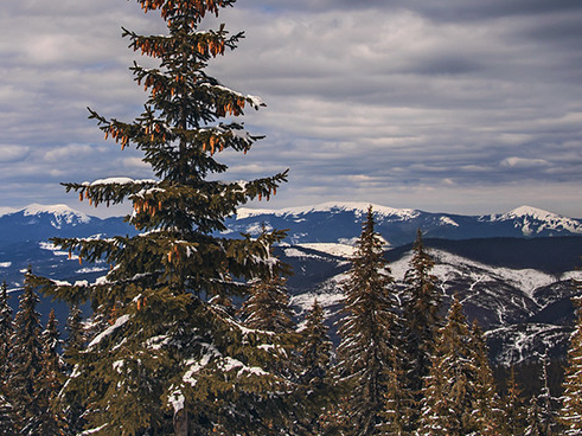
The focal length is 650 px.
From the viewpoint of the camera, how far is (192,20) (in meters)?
13.4

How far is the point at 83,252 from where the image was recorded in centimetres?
1261

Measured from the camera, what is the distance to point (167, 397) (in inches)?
477

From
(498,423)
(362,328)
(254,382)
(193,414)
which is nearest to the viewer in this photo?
(254,382)

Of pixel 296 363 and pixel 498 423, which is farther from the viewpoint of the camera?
pixel 498 423

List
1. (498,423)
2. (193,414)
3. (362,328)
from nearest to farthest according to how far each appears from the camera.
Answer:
(193,414) → (362,328) → (498,423)

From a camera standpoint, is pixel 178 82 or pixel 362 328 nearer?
pixel 178 82

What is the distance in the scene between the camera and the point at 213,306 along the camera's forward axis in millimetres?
13551

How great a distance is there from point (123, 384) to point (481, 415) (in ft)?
87.4

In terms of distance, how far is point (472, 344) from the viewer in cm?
3684

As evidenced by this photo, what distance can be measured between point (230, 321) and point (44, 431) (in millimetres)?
31435

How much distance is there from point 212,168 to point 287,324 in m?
17.4

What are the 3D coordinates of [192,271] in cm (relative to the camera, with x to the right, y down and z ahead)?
(-207, 112, 1338)

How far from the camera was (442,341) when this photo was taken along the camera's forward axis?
98.2ft

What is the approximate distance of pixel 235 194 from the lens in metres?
12.9

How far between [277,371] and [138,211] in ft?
28.7

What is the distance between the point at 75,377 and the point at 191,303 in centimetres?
297

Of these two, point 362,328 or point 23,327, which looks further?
point 23,327

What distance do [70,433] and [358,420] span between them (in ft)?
59.9

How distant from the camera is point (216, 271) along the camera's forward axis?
532 inches

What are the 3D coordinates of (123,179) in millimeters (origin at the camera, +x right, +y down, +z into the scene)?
(-3314, -759, 12460)

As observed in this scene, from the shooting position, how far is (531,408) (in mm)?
48259

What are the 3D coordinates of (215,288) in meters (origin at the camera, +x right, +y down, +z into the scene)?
(-1.64, 1.49, 13.70)
